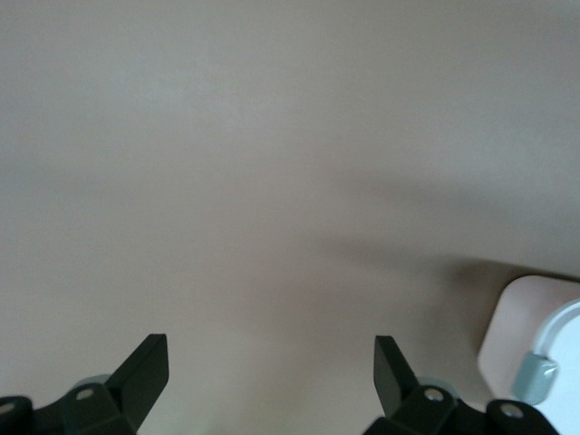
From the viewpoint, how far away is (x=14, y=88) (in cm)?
52.2

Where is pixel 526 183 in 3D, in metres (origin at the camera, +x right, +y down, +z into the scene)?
(0.352, -0.057, 0.524)

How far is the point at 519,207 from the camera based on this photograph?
53.3 centimetres

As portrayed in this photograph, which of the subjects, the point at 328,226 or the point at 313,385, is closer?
the point at 328,226

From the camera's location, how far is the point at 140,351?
0.13m

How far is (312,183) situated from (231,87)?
184 millimetres

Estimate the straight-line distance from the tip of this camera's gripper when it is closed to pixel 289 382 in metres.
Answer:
0.51

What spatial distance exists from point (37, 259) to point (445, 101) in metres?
0.70

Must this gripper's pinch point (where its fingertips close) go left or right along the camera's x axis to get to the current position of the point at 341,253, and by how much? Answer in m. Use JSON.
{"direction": "right", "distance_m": 0.087}

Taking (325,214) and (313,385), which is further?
(313,385)

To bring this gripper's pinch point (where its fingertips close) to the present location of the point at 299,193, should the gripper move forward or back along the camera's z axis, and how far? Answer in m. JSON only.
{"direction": "forward", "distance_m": 0.378}

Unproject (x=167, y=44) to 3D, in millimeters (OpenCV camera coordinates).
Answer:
(-180, -253, 500)

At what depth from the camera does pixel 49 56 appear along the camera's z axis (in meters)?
0.51

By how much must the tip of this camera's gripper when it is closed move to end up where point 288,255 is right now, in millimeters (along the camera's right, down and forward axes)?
(3, -8, 402)

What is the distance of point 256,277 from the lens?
1.895 ft

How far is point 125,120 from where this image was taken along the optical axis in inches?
20.76

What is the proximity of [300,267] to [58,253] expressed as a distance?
0.41 m

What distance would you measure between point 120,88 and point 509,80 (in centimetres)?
56.1

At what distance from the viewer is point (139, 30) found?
0.50 m

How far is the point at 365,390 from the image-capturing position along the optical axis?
2.031ft

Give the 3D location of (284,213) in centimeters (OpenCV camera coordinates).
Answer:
(-1.4, -1.3, 55.1)

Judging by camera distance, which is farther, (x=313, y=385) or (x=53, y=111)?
(x=313, y=385)

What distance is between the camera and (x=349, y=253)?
56.1 centimetres

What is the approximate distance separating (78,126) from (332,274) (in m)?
0.46

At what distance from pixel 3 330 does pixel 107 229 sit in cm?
28.5
